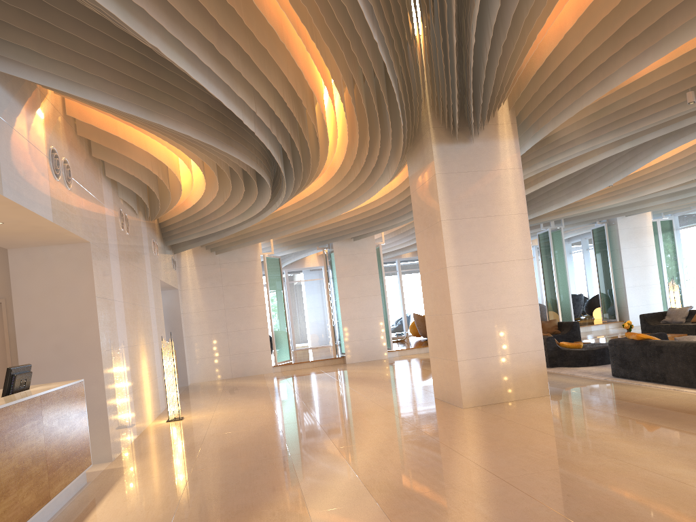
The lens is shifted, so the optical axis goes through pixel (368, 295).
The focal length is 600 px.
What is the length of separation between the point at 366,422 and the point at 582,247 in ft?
67.4

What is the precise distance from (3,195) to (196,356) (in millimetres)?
12584

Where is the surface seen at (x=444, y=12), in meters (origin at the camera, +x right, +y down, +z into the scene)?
(0.65, -2.43, 5.16)

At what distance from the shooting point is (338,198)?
11995 millimetres

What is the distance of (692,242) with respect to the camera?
19.8 m

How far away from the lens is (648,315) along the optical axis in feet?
48.7

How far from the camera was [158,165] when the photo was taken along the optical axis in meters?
9.31

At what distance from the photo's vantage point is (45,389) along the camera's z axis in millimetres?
5240

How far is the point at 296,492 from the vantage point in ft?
16.2

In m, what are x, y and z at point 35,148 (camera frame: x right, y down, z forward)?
(-3.04, -1.34, 5.48)

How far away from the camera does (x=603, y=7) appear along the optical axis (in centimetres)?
550

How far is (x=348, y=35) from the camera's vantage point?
16.4 feet

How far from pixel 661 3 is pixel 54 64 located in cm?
512

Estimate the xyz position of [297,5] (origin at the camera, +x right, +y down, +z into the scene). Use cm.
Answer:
(-60, -242, 503)

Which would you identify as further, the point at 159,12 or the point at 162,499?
the point at 162,499

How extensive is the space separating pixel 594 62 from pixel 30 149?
219 inches

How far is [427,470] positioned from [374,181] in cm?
623

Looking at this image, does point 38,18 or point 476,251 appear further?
point 476,251

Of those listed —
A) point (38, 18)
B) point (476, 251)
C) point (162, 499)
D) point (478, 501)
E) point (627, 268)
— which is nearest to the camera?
point (478, 501)

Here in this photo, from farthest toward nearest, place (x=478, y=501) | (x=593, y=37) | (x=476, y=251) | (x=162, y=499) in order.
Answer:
(x=476, y=251), (x=593, y=37), (x=162, y=499), (x=478, y=501)

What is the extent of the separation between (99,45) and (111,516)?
3860 millimetres

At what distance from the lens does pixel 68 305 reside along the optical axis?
707 cm

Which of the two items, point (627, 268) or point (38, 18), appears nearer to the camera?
point (38, 18)
